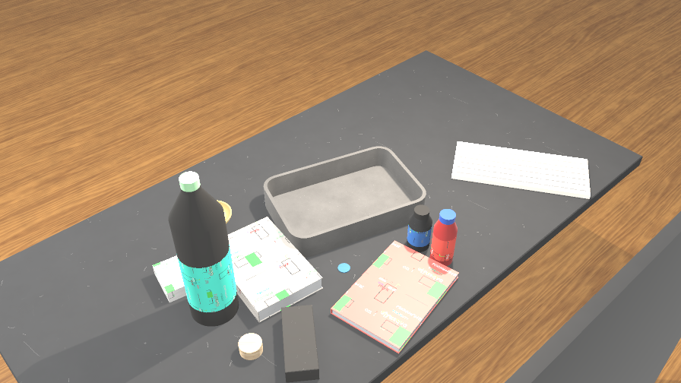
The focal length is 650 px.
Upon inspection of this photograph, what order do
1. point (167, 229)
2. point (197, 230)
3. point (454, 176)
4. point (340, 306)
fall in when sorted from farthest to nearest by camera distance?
point (454, 176)
point (167, 229)
point (340, 306)
point (197, 230)

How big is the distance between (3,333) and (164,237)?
1.104 ft

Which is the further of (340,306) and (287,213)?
(287,213)

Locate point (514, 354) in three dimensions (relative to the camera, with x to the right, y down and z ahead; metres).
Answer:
(0.517, 0.483, 1.911)

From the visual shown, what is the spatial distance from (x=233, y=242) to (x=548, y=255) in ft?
4.339

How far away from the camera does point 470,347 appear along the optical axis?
75.94 inches

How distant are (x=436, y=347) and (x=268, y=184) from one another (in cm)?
85.7

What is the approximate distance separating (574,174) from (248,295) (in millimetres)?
782

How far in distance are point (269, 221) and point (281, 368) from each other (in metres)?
0.330

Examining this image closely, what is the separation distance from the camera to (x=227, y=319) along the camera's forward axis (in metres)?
1.159

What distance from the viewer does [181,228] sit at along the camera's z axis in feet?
3.287

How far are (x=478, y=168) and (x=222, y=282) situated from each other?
2.186 ft

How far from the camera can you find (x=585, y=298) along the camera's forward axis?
81.53 inches

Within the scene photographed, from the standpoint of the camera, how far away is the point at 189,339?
1.134m

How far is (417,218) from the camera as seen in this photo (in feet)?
4.085

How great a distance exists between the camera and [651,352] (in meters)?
1.401

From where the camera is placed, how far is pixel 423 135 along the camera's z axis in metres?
1.587

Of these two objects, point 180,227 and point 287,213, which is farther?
point 287,213

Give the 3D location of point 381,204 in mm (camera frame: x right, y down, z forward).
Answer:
(88, 29, 1393)

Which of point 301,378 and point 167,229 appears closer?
point 301,378

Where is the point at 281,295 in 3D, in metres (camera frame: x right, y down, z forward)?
(-0.107, 0.188, 1.170)

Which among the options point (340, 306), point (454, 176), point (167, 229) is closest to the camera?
point (340, 306)

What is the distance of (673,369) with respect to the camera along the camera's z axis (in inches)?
73.71
